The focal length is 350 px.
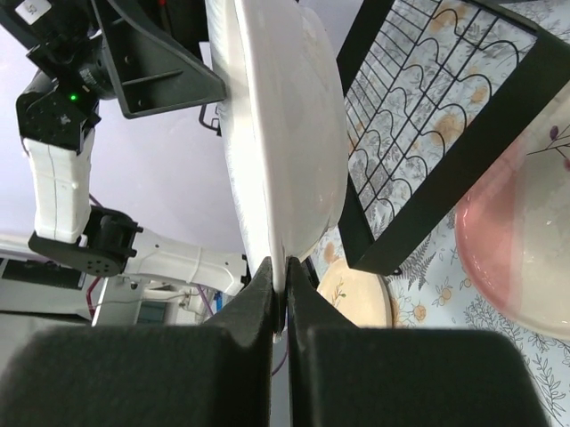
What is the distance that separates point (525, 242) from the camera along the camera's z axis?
28.9 cm

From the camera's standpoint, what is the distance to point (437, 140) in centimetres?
41.2

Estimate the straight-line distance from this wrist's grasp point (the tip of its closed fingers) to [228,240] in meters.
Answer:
0.86

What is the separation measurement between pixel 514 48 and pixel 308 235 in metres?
0.32

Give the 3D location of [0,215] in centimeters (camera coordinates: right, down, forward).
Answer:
(-69.9, -0.4, 84.9)

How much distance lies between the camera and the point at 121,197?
87.3 centimetres

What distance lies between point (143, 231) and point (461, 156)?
1.545 feet

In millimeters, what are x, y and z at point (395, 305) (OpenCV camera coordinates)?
(139, 111, 438)

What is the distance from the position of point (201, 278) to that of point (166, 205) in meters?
0.37

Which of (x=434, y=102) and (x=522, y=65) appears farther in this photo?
(x=434, y=102)

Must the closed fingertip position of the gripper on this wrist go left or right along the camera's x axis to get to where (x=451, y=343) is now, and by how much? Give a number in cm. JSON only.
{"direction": "right", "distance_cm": 1.7}

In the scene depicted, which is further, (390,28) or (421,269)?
(390,28)

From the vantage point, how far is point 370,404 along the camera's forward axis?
0.098ft

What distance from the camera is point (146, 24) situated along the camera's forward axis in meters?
0.22

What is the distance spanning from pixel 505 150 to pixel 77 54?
40.8 centimetres

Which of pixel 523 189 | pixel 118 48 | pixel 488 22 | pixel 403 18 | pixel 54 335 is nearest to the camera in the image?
pixel 54 335

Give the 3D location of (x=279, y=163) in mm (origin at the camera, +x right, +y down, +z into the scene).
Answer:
(-2, -20, 130)

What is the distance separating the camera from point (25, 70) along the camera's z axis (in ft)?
2.13

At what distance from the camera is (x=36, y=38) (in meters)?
0.30

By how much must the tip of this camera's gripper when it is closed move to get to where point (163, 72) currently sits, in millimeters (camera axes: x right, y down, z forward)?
(-82, -118, 87)

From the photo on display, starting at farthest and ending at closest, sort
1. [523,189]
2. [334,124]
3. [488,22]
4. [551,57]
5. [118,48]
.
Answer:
[488,22], [523,189], [551,57], [118,48], [334,124]

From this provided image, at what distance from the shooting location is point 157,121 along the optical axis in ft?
2.50

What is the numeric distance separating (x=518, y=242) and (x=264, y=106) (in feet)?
0.91

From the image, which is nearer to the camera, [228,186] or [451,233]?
[451,233]

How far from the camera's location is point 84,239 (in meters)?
0.52

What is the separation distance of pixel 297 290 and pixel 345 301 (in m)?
0.45

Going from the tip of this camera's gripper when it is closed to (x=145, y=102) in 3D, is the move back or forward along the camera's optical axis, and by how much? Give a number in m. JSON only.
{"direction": "forward", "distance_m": 0.101}
